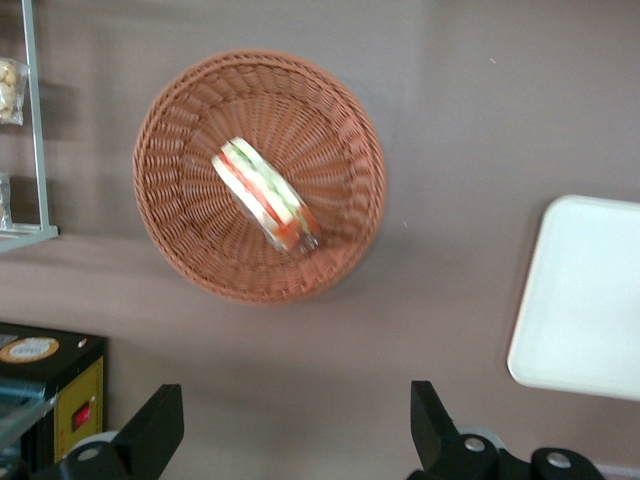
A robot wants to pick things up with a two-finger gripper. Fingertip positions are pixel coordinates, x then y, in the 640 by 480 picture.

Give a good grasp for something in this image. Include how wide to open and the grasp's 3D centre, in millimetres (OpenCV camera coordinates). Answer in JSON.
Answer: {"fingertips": [[245, 217], [292, 173]], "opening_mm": 71, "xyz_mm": [-59, -55, 421]}

